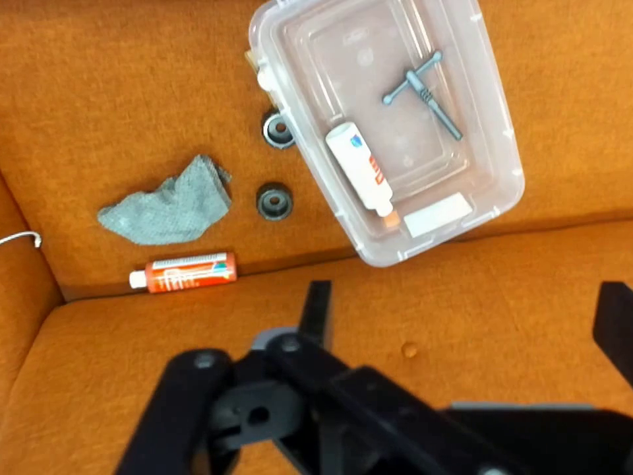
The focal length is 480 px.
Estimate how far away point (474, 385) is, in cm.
69.6
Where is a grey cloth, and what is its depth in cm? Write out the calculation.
Pixel: (169, 208)
Edges: (124, 237), (223, 182)
Apparent size = √((223 − 124)² + (237 − 182)²) = 113 px
True size ≈ 19.3 cm
Depth = focal length × true size ÷ apparent size = 480 × 19.3 ÷ 113 = 82.0 cm
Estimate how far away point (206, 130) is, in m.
0.750
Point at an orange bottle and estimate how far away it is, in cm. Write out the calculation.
Pixel: (193, 273)
Edges: (128, 280), (236, 266)
Apparent size = √((236 − 128)² + (280 − 266)²) = 109 px
True size ≈ 18.3 cm
Depth = focal length × true size ÷ apparent size = 480 × 18.3 ÷ 109 = 80.6 cm
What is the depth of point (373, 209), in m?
0.810
